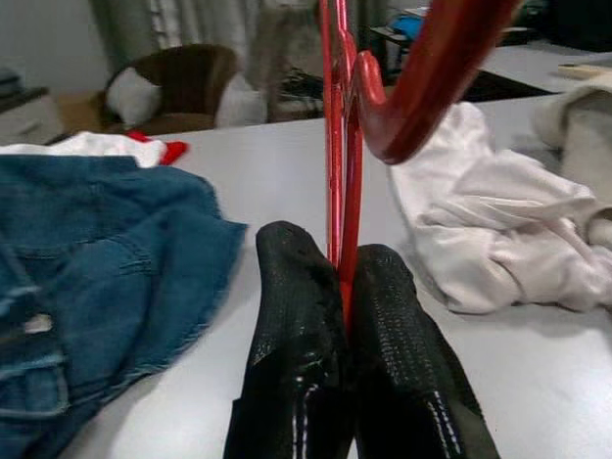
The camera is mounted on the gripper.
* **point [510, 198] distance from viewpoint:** 28.7 cm
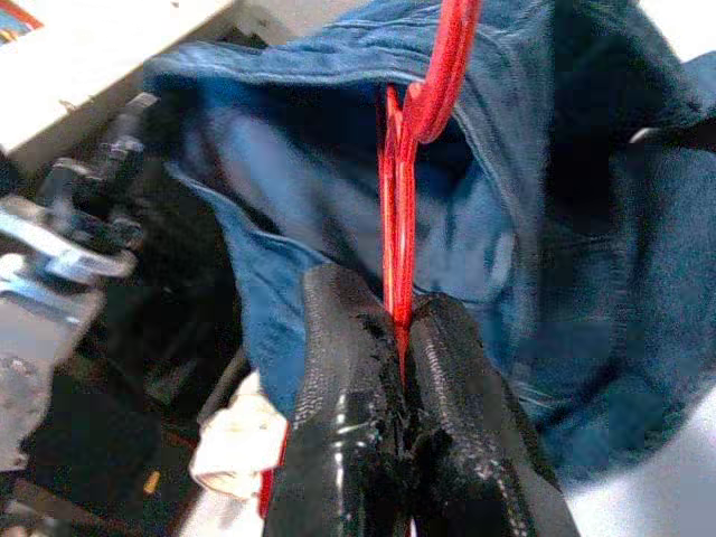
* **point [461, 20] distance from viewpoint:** 6.3 cm
